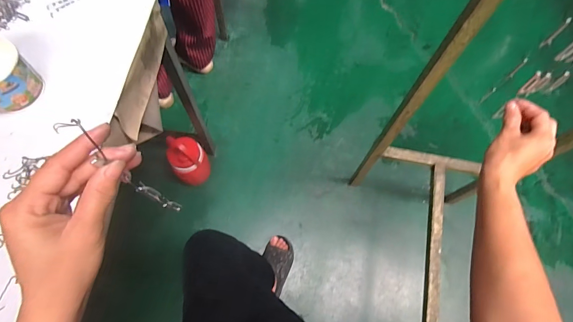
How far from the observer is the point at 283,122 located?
54.51 inches

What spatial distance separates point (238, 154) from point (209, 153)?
0.375 feet

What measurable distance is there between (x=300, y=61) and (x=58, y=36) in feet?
3.457

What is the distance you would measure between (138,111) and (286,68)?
0.976 meters

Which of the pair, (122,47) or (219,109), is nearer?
(122,47)

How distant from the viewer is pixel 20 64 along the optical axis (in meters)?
0.461

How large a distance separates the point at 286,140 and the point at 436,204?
635 millimetres

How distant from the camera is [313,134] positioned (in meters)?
1.360

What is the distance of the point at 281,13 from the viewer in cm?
158.8

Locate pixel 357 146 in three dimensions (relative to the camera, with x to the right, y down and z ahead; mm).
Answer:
(282, -56, 1325)

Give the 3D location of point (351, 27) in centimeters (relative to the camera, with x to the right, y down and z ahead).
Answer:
(30.8, -63.4, 158.7)

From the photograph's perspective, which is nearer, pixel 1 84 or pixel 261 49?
pixel 1 84

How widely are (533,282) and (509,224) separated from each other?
6.5cm

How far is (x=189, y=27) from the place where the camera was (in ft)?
3.933

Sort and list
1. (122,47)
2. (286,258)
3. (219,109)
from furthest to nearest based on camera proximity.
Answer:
(219,109)
(286,258)
(122,47)

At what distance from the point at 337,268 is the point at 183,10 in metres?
1.045

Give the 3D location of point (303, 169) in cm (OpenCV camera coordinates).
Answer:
(6.7, 3.3, 130.1)

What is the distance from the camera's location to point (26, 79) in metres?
0.470

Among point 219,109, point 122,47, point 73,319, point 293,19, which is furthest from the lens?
point 293,19

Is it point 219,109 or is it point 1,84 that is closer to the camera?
point 1,84

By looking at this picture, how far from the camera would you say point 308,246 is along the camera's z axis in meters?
1.198

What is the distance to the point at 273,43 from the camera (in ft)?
5.009

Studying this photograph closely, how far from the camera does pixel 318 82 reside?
4.752ft
